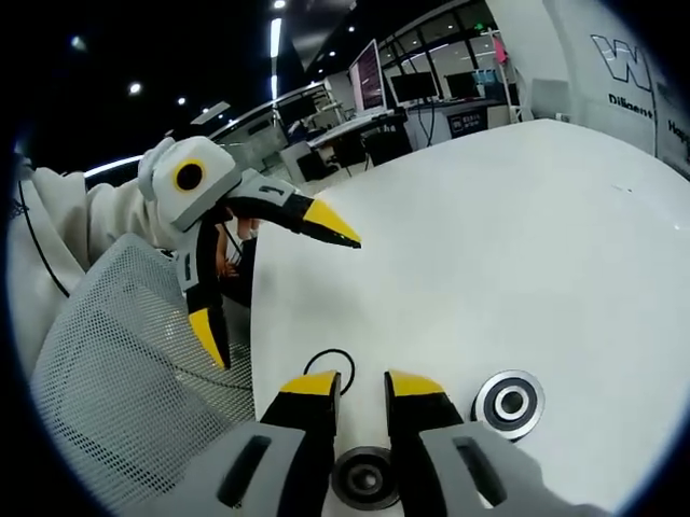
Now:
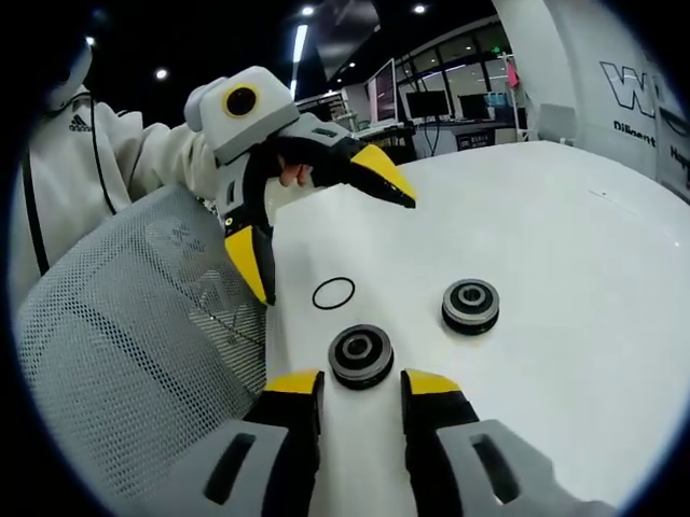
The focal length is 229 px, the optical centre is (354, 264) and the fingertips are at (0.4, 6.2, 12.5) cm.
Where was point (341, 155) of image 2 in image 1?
[292, 214]
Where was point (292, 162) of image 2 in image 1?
[244, 217]
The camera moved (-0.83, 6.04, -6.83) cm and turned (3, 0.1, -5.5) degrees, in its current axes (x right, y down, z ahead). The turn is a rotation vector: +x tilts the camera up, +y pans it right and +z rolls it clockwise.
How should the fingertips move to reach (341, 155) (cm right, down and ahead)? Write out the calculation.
Same point in image 1: (292, 214)
Lens distortion: too large to triangulate
Depth by eye ≈ 13.7 cm
Right of the camera ≈ -0.9 cm
Down from the camera ≈ -7.1 cm
Offset = (right, down, depth) - fingertips = (-0.9, -7.1, 13.7) - (0.4, 6.2, 12.5) = (-1.3, -13.3, 1.2) cm
Between the fingers? no
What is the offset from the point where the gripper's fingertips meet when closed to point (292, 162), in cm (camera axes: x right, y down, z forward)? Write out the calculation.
Same point in image 1: (244, 217)
Lens distortion: small
Without the rotation = (244, 217) rotated by (-3, -0.1, 5.5) degrees = (249, 219)
Parallax in y = 219 - 162 = 57 px
Pixels from centre = 219 - 264 = -45 px
Depth = (focal length * move down - pixels from centre * move ahead) / parallax = (229 * 6.04 - (-45) * (-6.83)) / 57 = (1383.16 - 307.35) / 57 = 1075.81 / 57 = 18.9 cm
Right of the camera ≈ -5.7 cm
Down from the camera ≈ -9.3 cm
Offset = (right, down, depth) - fingertips = (-5.7, -9.3, 18.9) - (0.4, 6.2, 12.5) = (-6.1, -15.5, 6.4) cm
Between the fingers? no
